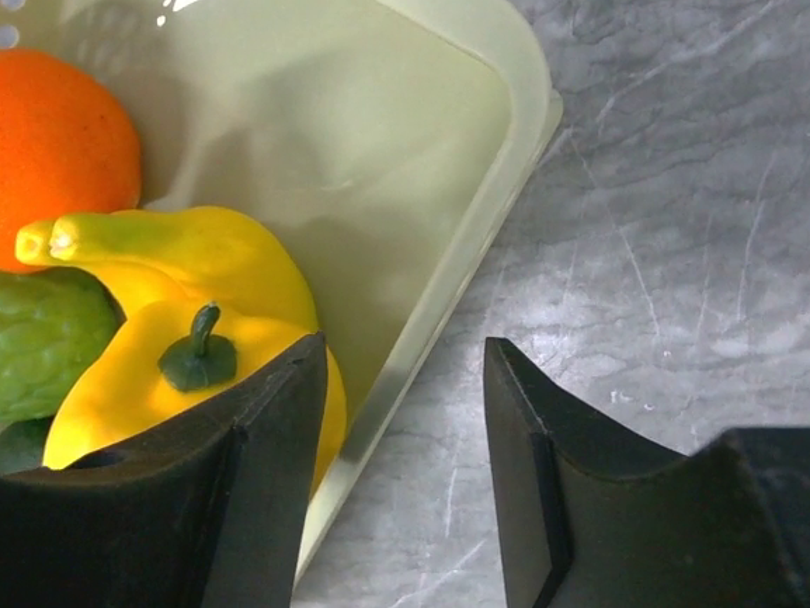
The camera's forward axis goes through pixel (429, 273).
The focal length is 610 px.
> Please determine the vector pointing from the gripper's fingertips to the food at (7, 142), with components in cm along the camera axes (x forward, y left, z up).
(3.3, 12.1, 5.8)
